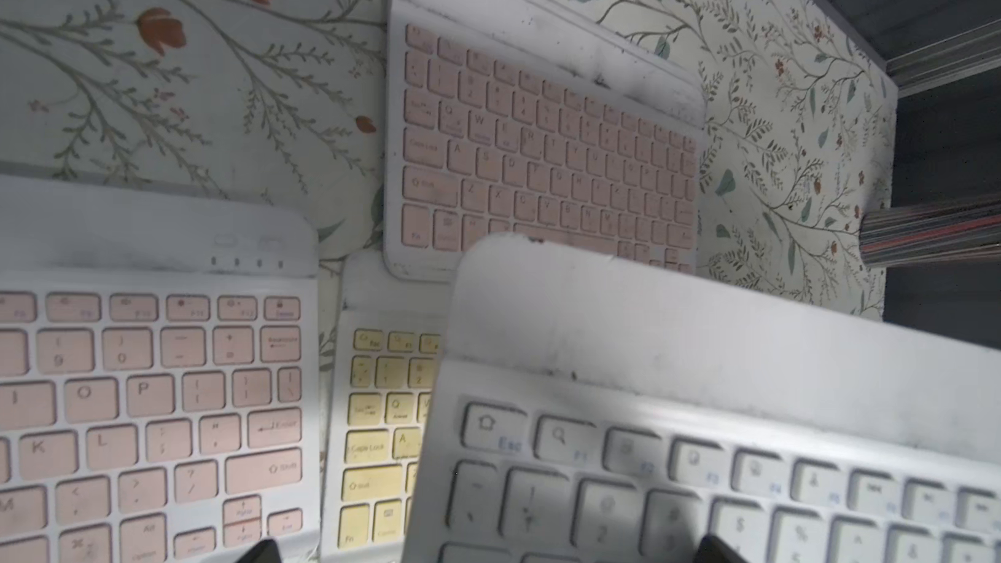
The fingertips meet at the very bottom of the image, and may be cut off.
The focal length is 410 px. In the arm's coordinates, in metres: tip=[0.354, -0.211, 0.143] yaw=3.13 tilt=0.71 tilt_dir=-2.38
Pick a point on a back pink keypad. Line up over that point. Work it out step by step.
Back pink keypad: pixel (533, 141)
Spot straight below the gripper: (484, 557)
Gap right in the picture: about 0.102 m
Gap up in the picture: about 0.151 m
Picture right, in the arm's axes = (cos(yaw), sin(yaw)) = (cos(3.13), sin(3.13)) = (-1.000, 0.012)
Picture up, in the arm's axes = (-sin(yaw), cos(yaw)) = (-0.012, -1.000)
Move = gap right * picture right + gap up * picture up = 0.102 * (-1.000, 0.012) + 0.151 * (-0.012, -1.000) = (-0.104, -0.150) m
Target = tip + move = (0.354, -0.211) + (-0.104, -0.150) = (0.250, -0.361) m
Length of the move = sqrt((-0.104)^2 + (-0.150)^2) = 0.183 m
Lined up to begin with (within 0.02 m)? 0.183 >= 0.02, so no
